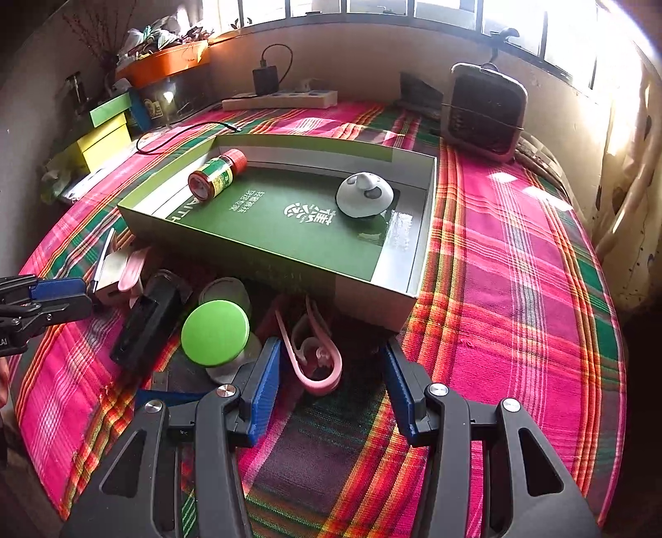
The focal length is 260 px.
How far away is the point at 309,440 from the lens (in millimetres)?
98

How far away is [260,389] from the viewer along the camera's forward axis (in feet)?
0.259

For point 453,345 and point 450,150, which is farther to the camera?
point 450,150

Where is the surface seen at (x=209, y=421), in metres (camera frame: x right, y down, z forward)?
(-0.035, 0.042, 0.061)

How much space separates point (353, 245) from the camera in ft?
0.558

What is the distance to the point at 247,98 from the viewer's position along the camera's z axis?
42.8 centimetres

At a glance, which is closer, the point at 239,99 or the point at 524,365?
the point at 524,365

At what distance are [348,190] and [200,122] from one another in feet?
1.496

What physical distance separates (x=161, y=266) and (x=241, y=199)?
8.9 centimetres

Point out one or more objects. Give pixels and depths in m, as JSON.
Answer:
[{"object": "red-capped bottle", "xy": [217, 176], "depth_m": 0.195}, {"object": "shallow green box", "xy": [265, 232], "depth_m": 0.179}, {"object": "green-lidded jar", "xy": [215, 333], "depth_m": 0.101}, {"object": "pink clip", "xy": [319, 364], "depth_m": 0.118}]

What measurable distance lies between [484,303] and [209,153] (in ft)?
0.997

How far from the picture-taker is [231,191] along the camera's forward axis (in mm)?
217

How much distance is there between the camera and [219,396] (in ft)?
0.234

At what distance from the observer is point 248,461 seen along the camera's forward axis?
0.090 metres

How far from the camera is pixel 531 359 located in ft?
0.375

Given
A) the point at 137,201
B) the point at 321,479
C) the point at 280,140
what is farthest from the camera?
the point at 280,140

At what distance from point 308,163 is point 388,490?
25.8 cm

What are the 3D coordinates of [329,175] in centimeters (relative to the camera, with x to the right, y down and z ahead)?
(0.0, -9.7, 22.7)
